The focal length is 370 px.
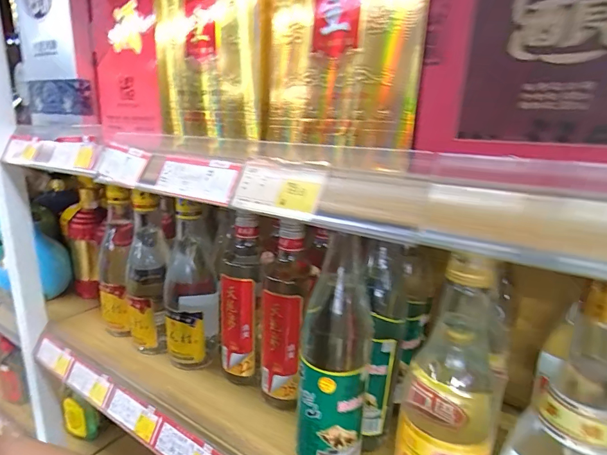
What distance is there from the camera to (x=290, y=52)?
30.2 cm

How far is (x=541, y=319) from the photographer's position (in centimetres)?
43.4

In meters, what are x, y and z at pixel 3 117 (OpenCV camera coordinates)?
(-0.389, -0.142, 0.481)

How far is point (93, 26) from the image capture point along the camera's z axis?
1.328 ft

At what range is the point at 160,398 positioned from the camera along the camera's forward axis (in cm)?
45.6

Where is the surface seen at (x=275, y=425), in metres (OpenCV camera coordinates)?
(-0.032, 0.226, 0.426)

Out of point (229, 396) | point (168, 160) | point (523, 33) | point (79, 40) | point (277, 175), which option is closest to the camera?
point (523, 33)

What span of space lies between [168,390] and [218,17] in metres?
0.43

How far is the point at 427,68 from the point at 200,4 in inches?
8.04

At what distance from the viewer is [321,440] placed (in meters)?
0.33

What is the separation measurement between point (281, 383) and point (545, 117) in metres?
0.37

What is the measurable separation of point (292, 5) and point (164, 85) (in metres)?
0.17

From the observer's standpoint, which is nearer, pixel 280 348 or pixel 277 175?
pixel 277 175

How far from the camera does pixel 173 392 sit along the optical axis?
0.47 m

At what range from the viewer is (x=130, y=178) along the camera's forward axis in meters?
0.34

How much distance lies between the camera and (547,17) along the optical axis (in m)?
0.20

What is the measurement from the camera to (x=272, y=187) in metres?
0.27

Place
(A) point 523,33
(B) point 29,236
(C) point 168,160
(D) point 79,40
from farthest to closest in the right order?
1. (B) point 29,236
2. (D) point 79,40
3. (C) point 168,160
4. (A) point 523,33

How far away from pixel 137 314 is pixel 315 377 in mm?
314

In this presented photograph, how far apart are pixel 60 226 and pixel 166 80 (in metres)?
0.53

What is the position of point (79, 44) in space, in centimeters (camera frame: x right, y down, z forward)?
(-24.5, -20.1, 40.8)

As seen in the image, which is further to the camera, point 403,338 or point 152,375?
point 152,375
